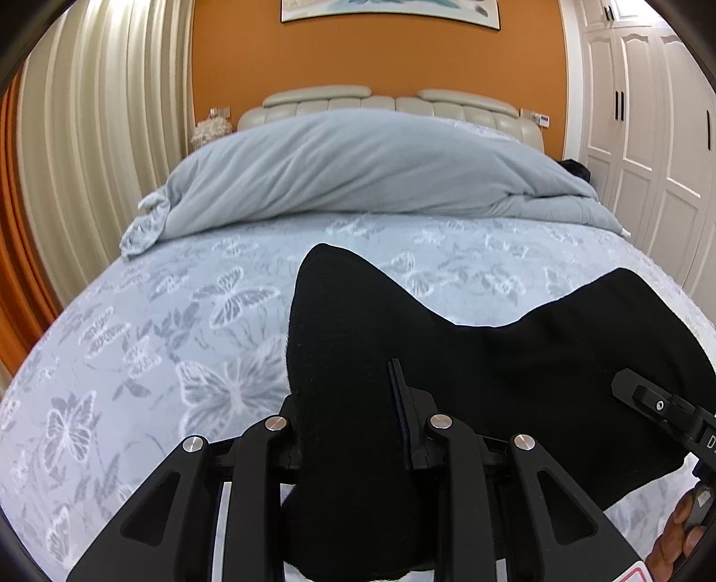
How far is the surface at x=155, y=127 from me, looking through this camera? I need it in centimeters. 111.1
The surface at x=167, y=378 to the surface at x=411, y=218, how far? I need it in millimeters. 608
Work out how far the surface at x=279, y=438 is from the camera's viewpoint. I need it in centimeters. 7.2
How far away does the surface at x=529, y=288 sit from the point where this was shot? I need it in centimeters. 39.9
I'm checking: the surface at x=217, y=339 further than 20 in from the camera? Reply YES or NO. NO.
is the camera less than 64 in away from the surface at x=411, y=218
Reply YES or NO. YES.
